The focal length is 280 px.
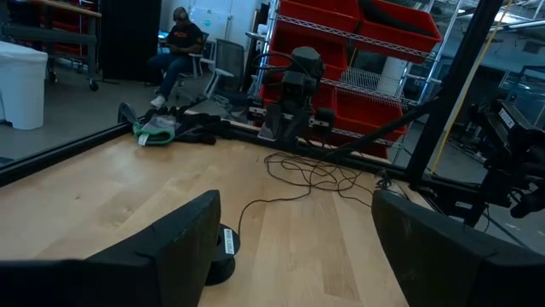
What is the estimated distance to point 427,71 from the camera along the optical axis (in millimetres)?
2238

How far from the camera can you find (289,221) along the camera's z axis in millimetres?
438

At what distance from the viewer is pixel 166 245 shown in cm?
6.4

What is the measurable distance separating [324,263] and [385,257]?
0.106 meters

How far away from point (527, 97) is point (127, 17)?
5.841 meters

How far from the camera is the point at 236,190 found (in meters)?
0.492

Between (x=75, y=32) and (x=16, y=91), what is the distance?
1.655 metres

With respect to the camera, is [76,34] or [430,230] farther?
[76,34]

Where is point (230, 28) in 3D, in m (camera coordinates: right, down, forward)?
(-0.693, -2.001, 4.324)

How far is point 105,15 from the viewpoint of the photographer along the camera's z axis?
3436 millimetres

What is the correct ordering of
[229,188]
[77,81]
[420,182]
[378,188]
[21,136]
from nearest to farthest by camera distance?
1. [229,188]
2. [378,188]
3. [420,182]
4. [21,136]
5. [77,81]

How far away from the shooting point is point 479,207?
750 millimetres

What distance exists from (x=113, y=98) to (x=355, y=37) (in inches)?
127.41

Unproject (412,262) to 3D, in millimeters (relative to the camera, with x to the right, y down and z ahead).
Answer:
(41, 32, 82)

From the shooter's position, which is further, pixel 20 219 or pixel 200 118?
pixel 200 118

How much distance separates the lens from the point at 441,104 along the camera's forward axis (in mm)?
681

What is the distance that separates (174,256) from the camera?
6.7cm

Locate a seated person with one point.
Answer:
[177,47]
